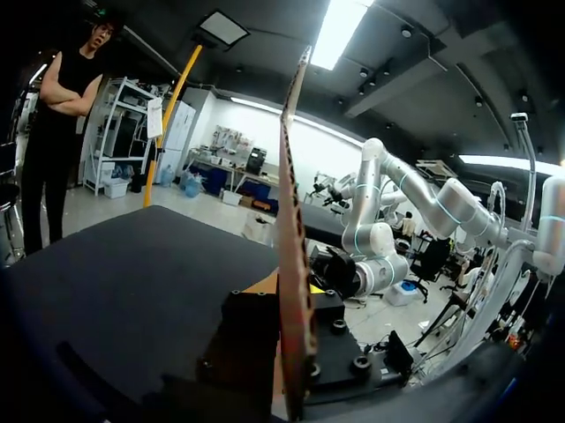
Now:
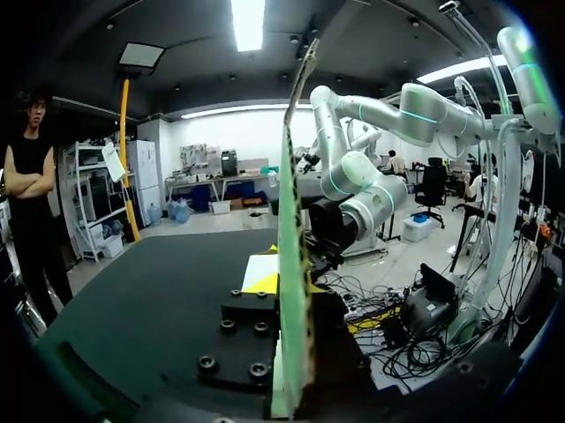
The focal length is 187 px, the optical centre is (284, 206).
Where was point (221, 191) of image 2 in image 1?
[237, 183]
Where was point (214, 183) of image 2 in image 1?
[234, 173]
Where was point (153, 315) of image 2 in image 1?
[150, 294]
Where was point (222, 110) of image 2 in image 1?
[271, 109]
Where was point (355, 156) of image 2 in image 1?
[384, 229]
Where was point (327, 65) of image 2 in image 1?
[384, 109]
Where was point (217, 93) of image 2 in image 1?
[272, 92]
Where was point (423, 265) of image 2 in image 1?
[393, 332]
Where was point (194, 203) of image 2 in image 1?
[208, 183]
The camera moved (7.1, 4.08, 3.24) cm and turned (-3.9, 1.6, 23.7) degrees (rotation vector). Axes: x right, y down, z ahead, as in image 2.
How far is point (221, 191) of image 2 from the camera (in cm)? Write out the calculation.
Same point in image 1: (237, 183)
Lens distortion: small
Corrected for the turn = (237, 183) rotated by (3.9, -1.6, -23.7) degrees = (223, 192)
Shift in x = 223 − 221 = 2 px, too small to triangulate
Depth ≈ 441.1 cm
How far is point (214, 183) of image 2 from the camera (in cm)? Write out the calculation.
Same point in image 1: (234, 173)
Lens distortion: small
Corrected for the turn = (234, 173) rotated by (3.9, -1.6, -23.7) degrees = (216, 184)
Shift in x = 216 − 214 = 2 px, too small to triangulate
Depth ≈ 436.6 cm
